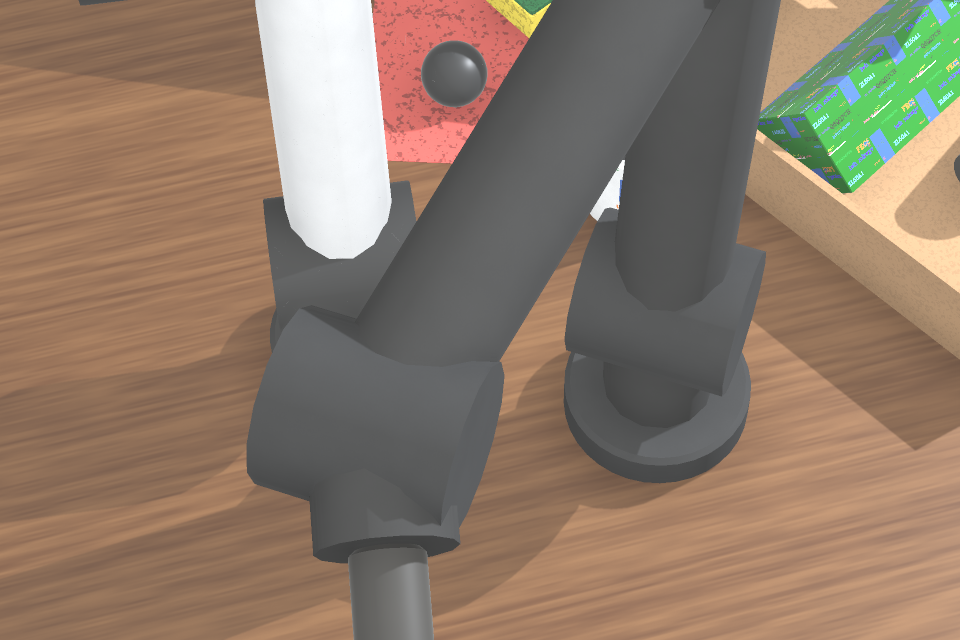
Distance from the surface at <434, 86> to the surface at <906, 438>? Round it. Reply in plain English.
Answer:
Just about 0.5 m.
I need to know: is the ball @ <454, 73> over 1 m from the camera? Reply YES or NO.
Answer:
YES.
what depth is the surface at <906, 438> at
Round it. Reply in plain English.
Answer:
It's roughly 1.7 m from the lens.
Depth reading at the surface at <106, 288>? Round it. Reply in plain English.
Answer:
Looks like 1.8 m.
